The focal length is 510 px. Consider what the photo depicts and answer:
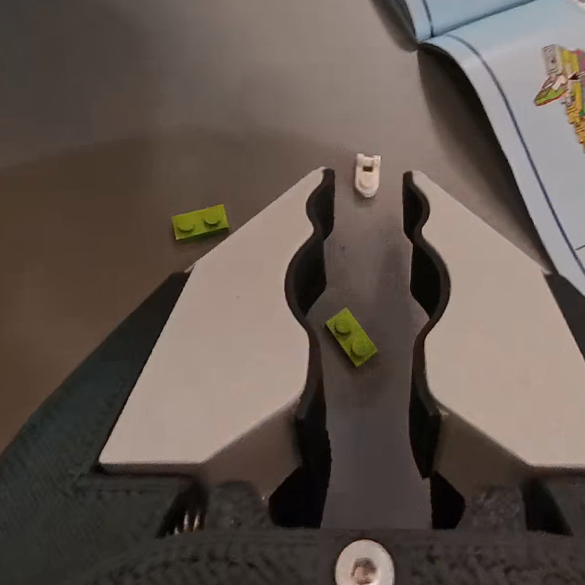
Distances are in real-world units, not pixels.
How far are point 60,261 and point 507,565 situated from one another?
15.1 centimetres

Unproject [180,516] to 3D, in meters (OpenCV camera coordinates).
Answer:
(-0.013, 0.027, 0.070)

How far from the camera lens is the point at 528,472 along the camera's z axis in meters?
0.064

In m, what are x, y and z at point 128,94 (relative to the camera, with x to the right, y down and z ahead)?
(-0.056, -0.070, 0.178)

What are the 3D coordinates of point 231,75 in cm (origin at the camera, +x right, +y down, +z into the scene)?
(-2.1, -7.8, 17.7)

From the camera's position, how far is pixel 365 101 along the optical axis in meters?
0.172

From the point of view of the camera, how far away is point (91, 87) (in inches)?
7.05

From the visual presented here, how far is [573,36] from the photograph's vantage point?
0.504 feet

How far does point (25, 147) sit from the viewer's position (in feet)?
0.576

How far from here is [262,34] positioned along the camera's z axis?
0.180 metres

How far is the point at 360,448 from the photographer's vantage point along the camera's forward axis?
0.494 ft

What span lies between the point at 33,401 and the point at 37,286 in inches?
1.30

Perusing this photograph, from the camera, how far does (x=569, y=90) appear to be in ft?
0.500

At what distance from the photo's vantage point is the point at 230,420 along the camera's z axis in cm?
7.5
